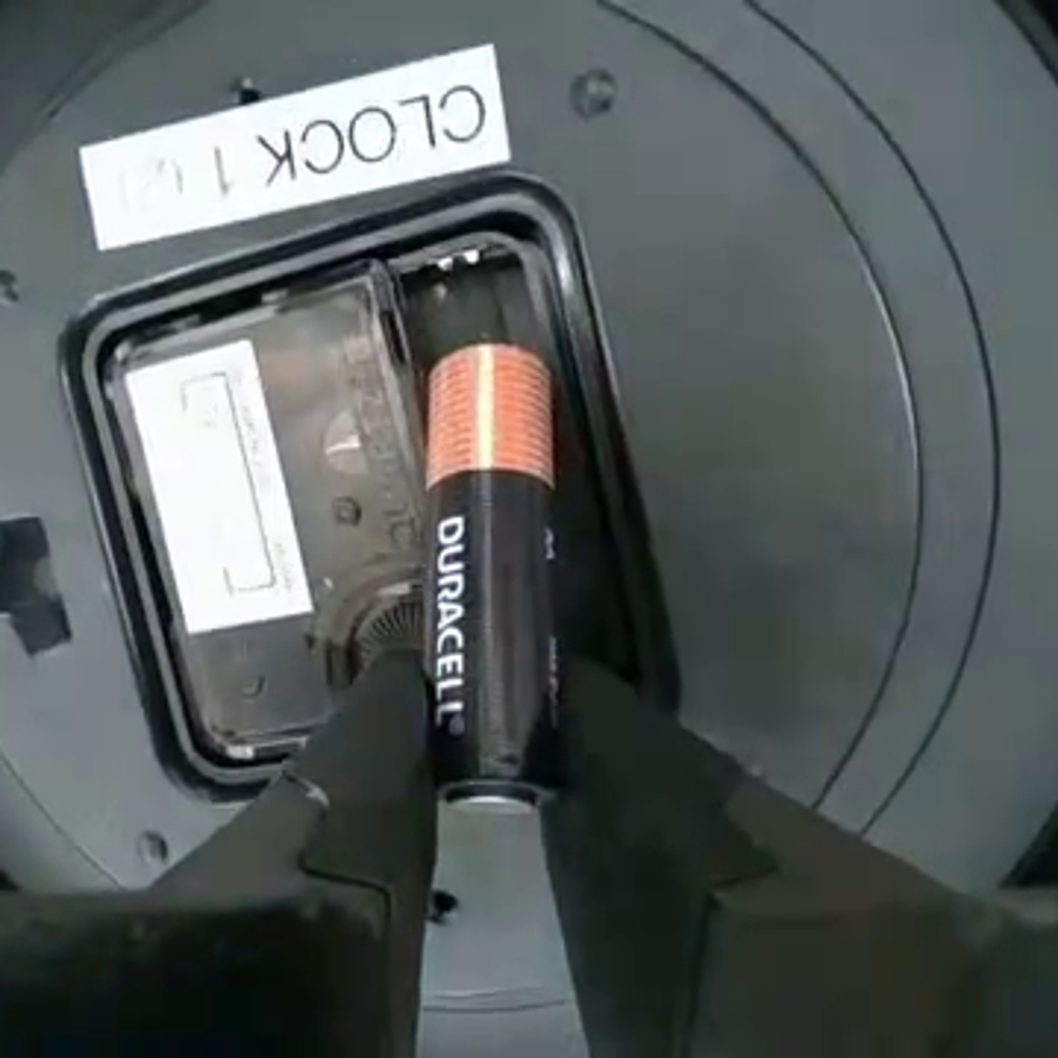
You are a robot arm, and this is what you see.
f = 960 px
Q1. Set the gripper width for the white label at <371, 133>: how wide is it?
A: 0.095 meters B: 0.050 meters C: 0.026 meters D: 0.013 meters
A1. D

Q2. Estimate the physical length of the white label at <371, 133> from the picture.
A: 0.054 meters B: 0.101 meters
A2. A

